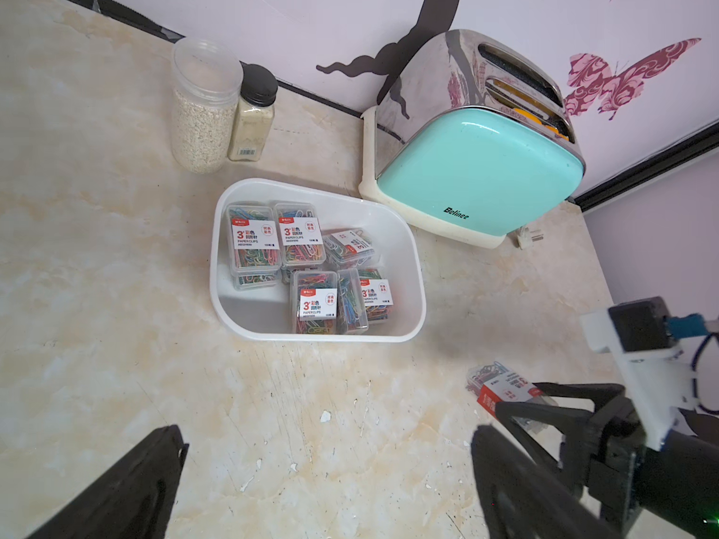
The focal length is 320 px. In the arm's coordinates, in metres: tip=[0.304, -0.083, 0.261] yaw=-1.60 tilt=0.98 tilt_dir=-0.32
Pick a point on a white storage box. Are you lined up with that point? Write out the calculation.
White storage box: at (255, 312)
Going straight down, the gripper lands at: (219, 436)
Offset right in the picture ~ 0.023 m
Offset up in the picture ~ 0.116 m
Picture right, in the arm's axes = (cos(yaw), sin(yaw)) = (cos(-1.60), sin(-1.60)) = (-0.029, -1.000)
Picture up, in the arm's axes = (-sin(yaw), cos(yaw)) = (1.000, -0.029)
Move = offset right * picture right + offset up * picture up = 0.023 * (-0.029, -1.000) + 0.116 * (1.000, -0.029) = (0.115, -0.026) m
Goal = tip + move = (0.304, -0.083) + (0.115, -0.026) = (0.419, -0.109) m
Length of the move = sqrt(0.115**2 + (-0.026)**2) = 0.118 m
Lined up (within 0.02 m)? 0.118 >= 0.02, so no
